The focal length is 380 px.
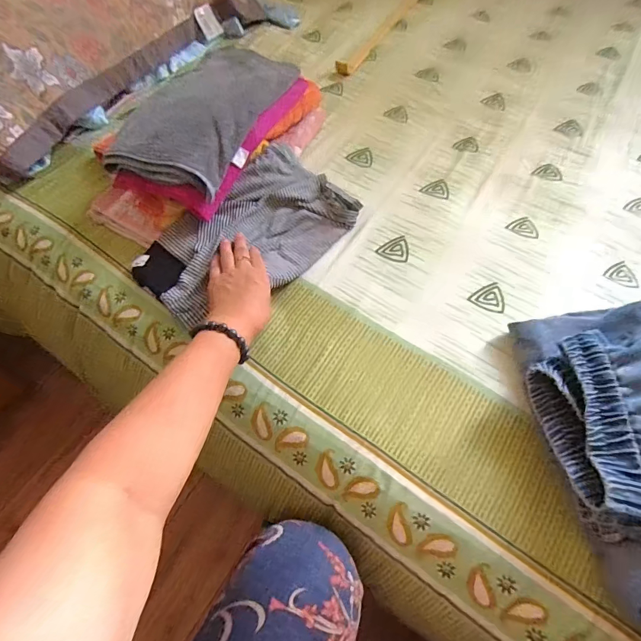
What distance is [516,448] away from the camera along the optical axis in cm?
44.2

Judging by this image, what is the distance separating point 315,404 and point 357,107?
0.58 metres

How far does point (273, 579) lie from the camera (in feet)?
1.14

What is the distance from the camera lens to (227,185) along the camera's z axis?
21.94 inches

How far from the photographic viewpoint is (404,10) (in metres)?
0.92

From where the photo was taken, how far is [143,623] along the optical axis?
73.1 centimetres

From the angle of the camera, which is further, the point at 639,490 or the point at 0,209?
the point at 0,209

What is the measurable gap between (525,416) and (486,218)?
0.30 meters

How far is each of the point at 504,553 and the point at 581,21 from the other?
1136mm

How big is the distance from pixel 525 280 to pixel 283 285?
0.34 meters

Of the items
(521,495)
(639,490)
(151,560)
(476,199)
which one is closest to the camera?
(151,560)

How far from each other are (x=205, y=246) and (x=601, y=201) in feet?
2.05

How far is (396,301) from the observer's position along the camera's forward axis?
52.8cm

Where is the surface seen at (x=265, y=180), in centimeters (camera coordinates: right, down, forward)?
(-8.6, -21.5, 58.9)

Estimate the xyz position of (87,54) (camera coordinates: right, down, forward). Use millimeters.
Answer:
(-398, -453, 650)

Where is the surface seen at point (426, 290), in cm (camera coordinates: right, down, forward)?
(14.8, -4.2, 53.2)

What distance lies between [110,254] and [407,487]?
0.51m

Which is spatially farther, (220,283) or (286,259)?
(286,259)

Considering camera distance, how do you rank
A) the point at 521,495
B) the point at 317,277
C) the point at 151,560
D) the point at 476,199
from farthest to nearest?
1. the point at 476,199
2. the point at 317,277
3. the point at 521,495
4. the point at 151,560

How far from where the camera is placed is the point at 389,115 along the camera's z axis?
0.73m

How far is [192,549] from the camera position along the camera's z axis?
0.79 metres

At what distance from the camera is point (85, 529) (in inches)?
9.68

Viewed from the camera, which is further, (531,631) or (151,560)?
(531,631)
